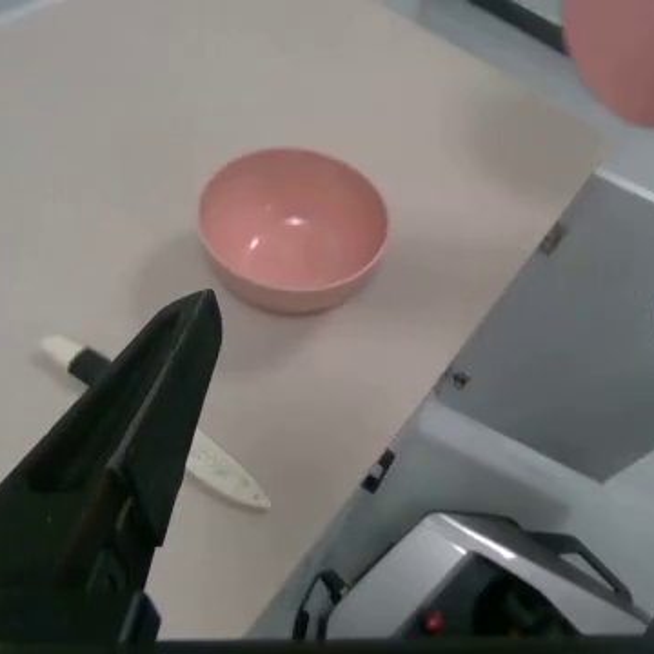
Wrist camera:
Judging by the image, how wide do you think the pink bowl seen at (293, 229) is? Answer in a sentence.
The span of the pink bowl seen at (293, 229) from edge to edge is 14.1 centimetres.
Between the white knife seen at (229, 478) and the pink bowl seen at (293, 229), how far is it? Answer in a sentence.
The estimated distance from the white knife seen at (229, 478) to the pink bowl seen at (293, 229) is 21.5 centimetres.
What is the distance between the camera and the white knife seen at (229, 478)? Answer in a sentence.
The z-distance from the camera to the white knife seen at (229, 478) is 37.0 centimetres.
